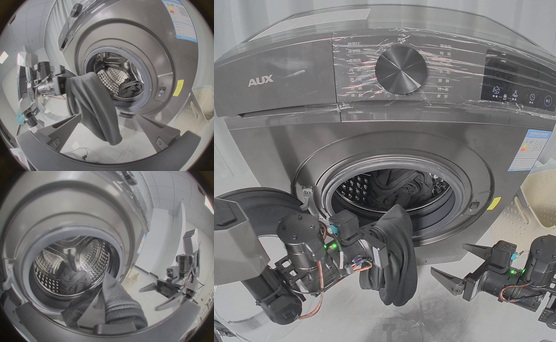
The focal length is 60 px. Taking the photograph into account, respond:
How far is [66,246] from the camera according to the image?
0.300 m

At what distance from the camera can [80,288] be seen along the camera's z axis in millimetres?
275

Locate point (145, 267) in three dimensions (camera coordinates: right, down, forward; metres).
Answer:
(1.601, 0.456, 2.090)

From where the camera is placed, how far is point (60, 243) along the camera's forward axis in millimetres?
274

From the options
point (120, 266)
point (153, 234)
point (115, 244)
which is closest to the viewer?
point (115, 244)

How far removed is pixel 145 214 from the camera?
0.171 m

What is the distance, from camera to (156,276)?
185.9 cm

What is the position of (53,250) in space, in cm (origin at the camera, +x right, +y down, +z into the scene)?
(-31.0, -3.6, 26.6)

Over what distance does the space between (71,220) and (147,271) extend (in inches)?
106.68

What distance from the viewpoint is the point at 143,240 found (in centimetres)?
27.3

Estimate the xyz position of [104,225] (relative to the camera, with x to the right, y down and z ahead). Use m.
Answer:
(-0.004, -0.065, 0.112)

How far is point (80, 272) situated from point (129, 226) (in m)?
0.335

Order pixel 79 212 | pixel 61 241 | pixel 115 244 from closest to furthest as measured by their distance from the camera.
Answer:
pixel 79 212 < pixel 115 244 < pixel 61 241

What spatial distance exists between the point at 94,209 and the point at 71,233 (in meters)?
0.058

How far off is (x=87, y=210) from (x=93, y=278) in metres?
0.356

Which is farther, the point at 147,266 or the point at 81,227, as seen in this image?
the point at 147,266

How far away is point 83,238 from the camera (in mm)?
362

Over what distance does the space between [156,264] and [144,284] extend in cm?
137.8

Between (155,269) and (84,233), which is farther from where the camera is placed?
(155,269)

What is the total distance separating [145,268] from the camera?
2.075 m

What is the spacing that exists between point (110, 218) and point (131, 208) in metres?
0.074

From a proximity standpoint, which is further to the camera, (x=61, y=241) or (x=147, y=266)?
(x=147, y=266)

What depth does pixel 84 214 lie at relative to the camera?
0.259 ft
